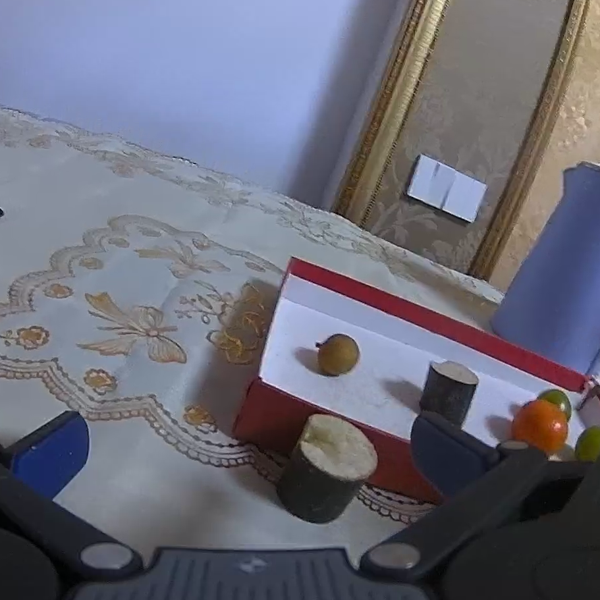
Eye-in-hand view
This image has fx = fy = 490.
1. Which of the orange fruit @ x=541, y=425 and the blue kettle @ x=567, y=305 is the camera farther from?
the blue kettle
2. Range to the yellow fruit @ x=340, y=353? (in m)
0.293 m
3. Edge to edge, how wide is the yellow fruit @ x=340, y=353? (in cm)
2.6 cm
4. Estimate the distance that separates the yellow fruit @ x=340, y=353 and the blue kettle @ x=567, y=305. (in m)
0.310 m
